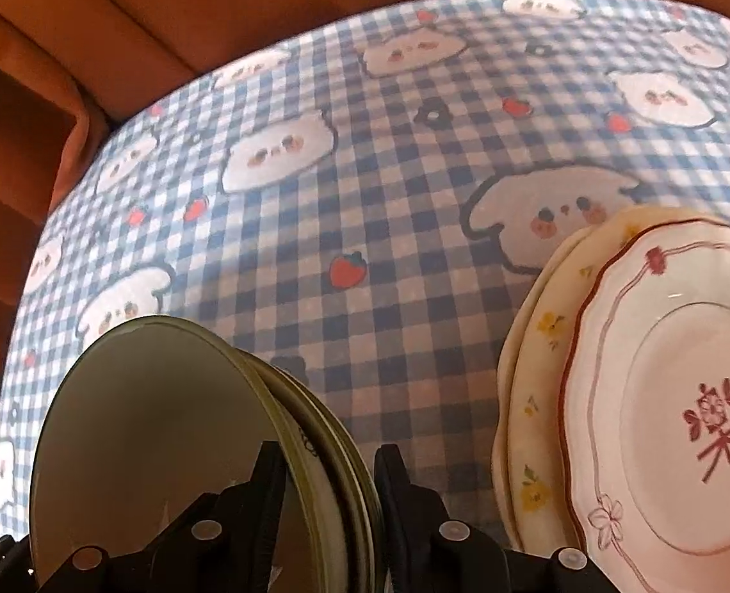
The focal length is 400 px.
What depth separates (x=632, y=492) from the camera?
117mm

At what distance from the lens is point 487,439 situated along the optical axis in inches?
6.70

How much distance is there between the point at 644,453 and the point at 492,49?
1.097ft

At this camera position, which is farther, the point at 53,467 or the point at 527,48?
the point at 527,48

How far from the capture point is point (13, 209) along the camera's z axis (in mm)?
418

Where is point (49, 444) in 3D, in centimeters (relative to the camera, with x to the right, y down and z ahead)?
(-11.1, 4.8, 9.9)

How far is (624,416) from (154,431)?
7.15 inches

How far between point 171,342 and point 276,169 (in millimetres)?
214

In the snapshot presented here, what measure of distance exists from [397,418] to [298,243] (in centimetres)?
12.7

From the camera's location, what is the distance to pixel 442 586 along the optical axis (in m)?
0.058

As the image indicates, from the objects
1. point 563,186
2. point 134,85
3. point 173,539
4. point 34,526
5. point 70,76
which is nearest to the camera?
point 173,539

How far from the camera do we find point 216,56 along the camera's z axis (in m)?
0.399

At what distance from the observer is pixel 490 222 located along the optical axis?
0.219 metres

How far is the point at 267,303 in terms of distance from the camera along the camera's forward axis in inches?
9.29

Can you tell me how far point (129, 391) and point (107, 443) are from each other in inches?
0.92

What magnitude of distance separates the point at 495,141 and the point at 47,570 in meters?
0.331

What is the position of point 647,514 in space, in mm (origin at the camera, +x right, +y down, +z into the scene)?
(120, 82, 112)

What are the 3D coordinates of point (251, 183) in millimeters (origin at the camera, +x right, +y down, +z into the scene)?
(-86, -90, 290)

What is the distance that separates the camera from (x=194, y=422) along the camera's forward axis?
0.119 meters

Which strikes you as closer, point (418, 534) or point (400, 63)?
point (418, 534)

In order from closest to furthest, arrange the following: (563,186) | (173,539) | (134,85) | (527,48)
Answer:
(173,539)
(563,186)
(527,48)
(134,85)

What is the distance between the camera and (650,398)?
5.20 inches

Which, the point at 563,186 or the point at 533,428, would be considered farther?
the point at 563,186
